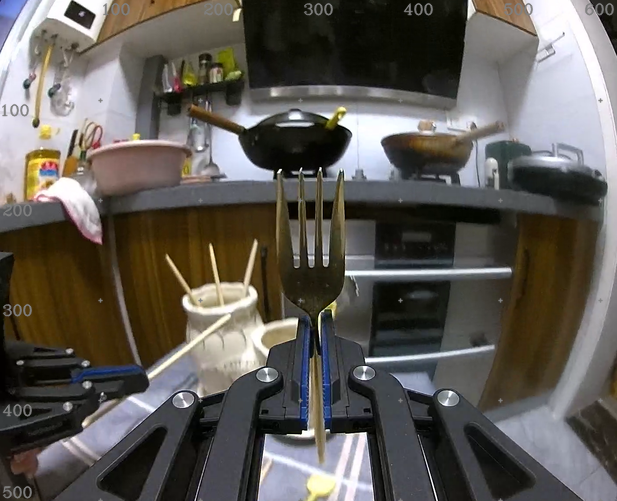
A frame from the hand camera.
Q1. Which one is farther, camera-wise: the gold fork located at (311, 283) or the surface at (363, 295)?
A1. the surface at (363, 295)

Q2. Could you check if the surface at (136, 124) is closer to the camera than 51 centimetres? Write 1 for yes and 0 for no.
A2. 0

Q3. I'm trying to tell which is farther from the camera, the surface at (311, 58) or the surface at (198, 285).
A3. the surface at (311, 58)

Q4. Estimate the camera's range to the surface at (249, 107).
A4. about 106.2 centimetres

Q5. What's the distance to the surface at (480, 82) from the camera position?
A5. about 95.4 centimetres

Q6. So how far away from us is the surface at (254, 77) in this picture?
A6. about 94.2 centimetres

